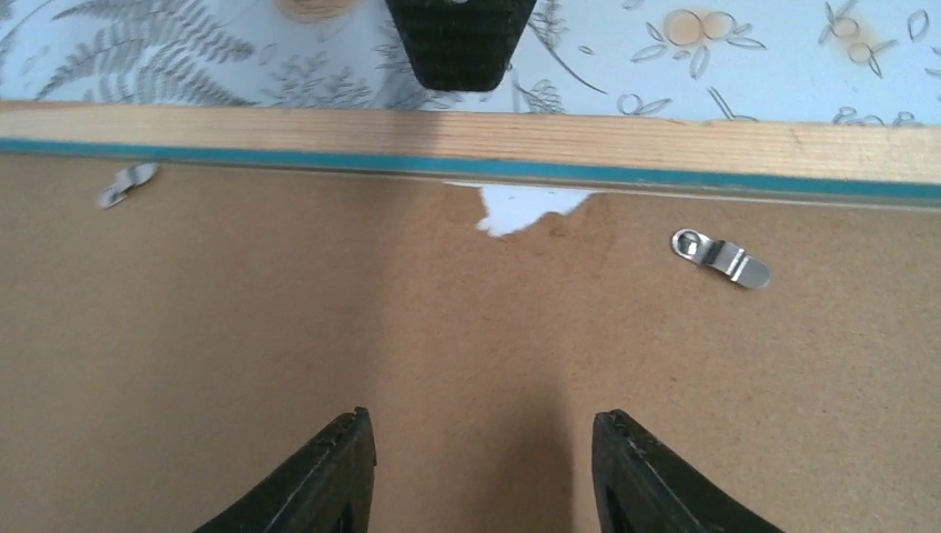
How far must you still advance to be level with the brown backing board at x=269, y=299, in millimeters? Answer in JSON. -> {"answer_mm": 49}
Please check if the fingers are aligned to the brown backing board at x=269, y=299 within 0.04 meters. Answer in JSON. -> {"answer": false}
